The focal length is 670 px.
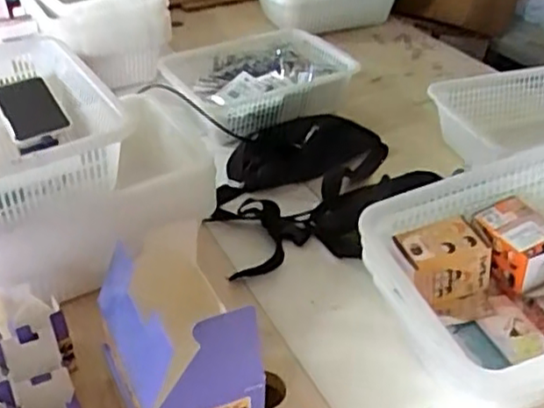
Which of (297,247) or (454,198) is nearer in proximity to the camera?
(454,198)

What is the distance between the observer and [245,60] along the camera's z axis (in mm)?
1321

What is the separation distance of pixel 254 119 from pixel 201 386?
0.701 meters

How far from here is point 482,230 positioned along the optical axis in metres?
0.836

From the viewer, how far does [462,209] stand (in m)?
0.900

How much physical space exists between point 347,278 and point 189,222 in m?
0.298

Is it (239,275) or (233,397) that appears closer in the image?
(233,397)

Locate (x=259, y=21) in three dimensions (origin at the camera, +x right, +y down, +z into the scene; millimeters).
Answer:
(-33, -463, 1705)

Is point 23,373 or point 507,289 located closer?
point 23,373

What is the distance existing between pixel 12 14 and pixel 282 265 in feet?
2.970

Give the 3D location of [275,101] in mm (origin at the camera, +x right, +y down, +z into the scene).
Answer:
(5, -187, 1226)

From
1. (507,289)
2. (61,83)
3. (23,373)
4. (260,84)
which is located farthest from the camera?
(260,84)

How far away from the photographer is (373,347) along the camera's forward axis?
2.797 ft

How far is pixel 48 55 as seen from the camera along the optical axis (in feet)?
3.113

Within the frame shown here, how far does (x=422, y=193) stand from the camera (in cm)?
85.5

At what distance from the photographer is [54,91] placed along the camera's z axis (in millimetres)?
909

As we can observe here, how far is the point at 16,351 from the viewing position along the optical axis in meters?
0.746

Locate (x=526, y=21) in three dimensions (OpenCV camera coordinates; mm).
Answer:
(835, -602, 2274)

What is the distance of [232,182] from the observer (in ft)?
3.762

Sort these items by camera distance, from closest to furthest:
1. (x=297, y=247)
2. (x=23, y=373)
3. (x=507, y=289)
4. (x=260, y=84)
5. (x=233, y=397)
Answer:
(x=233, y=397), (x=23, y=373), (x=507, y=289), (x=297, y=247), (x=260, y=84)

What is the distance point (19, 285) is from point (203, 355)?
33.3 centimetres

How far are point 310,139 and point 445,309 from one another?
0.414 metres

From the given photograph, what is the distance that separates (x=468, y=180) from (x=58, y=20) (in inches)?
34.29
